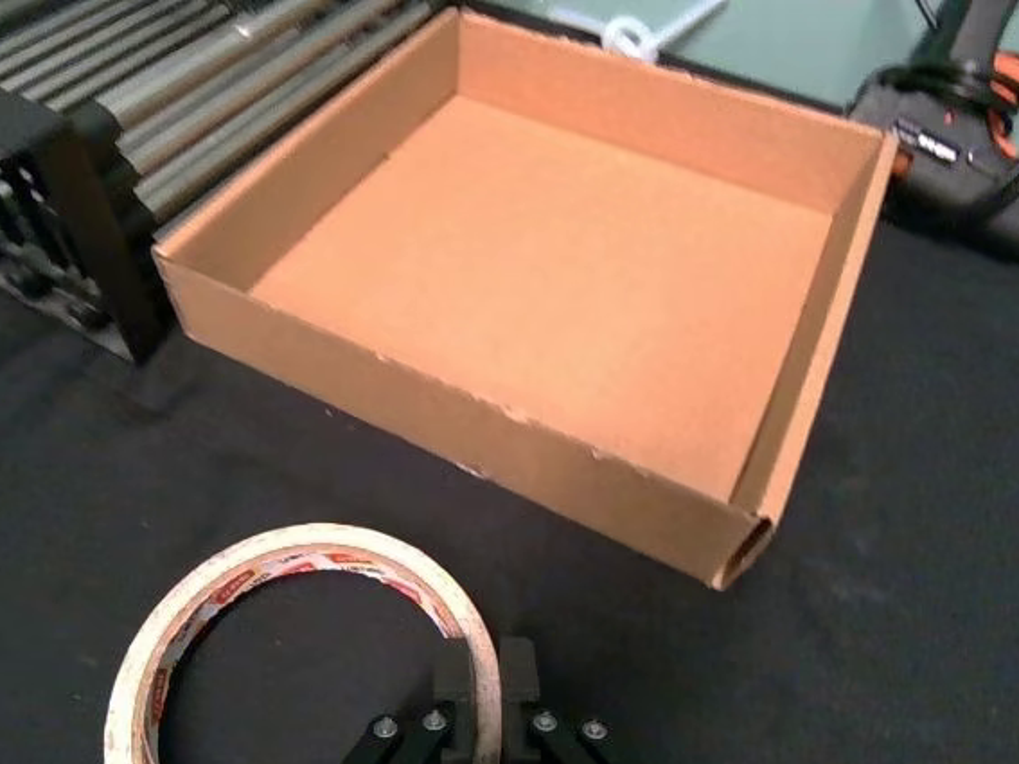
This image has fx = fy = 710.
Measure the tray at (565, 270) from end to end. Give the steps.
Real size ≈ 20.1 cm
Edges: (240, 172), (830, 369)
Size in the image = √((830 - 240)² + (369 - 172)²) = 622 px
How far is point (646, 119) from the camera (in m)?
0.315
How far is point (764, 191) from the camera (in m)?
0.310
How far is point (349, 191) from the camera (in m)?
0.303
